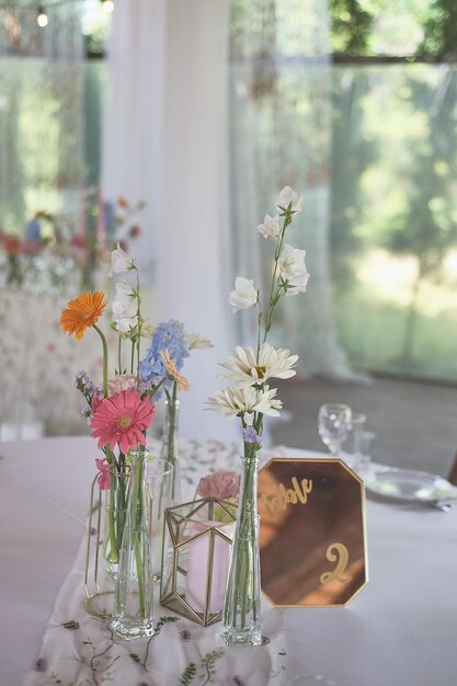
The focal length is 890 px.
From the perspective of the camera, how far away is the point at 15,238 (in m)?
3.91

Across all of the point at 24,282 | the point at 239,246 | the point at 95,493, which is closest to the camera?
the point at 95,493

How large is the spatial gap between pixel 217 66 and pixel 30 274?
4.52 feet

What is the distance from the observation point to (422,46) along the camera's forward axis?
596cm

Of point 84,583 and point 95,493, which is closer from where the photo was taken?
point 84,583

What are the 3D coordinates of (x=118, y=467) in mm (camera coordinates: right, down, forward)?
(-154, 175, 1251)

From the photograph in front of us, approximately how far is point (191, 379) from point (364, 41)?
123 inches

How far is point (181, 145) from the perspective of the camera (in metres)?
4.31

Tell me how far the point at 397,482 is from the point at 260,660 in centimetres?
77

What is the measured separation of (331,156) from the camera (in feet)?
20.4

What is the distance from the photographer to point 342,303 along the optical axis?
6.34 meters

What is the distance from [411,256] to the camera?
614cm

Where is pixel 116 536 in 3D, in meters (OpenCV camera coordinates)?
(-0.16, 0.28, 1.29)

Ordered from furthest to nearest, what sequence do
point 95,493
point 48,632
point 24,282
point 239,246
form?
point 239,246 → point 24,282 → point 95,493 → point 48,632

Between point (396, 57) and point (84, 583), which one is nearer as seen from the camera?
point (84, 583)

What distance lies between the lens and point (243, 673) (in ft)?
3.66

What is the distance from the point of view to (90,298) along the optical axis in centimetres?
120

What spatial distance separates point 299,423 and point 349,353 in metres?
1.49

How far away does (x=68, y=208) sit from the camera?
19.6 feet

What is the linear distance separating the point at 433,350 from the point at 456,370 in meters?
0.21

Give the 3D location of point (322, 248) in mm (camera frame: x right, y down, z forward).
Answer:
(639, -643, 6043)

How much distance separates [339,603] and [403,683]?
202mm
